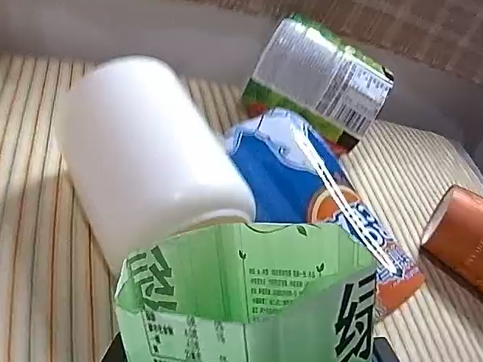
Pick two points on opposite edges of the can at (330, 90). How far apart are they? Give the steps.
Physical size ≈ 9.5 cm
Edge pixels: (259, 57), (378, 113)
Size in the image = √((378 − 259)² + (113 − 57)²) = 132 px
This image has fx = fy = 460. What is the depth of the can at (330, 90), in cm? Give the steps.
Depth = focal length × physical size / size in the image = 460 × 9.5 / 132 = 33.1 cm
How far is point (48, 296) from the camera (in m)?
0.19
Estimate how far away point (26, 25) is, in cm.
29.8
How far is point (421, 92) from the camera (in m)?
0.48
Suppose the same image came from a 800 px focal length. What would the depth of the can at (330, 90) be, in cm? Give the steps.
Depth = focal length × physical size / size in the image = 800 × 9.5 / 132 = 57.6 cm
